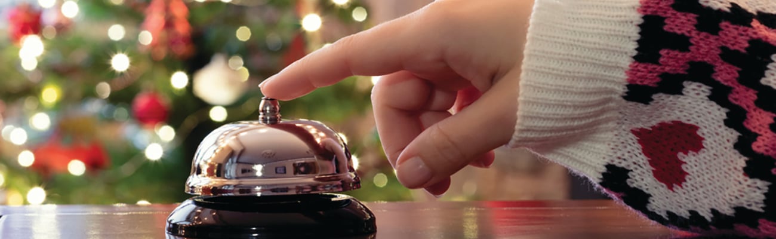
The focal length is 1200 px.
At what distance from the camera does the silver bell dome appear?
~0.51 metres

depth from camera for the spot at pixel (569, 51)
~0.50 metres

How far is the silver bell dome at (272, 158) to the tree decoration at (219, 82)?
~0.96 metres

is the camera less than 0.61 metres away from the spot at pixel (184, 25)
Write 1 for yes and 0 for no.
0

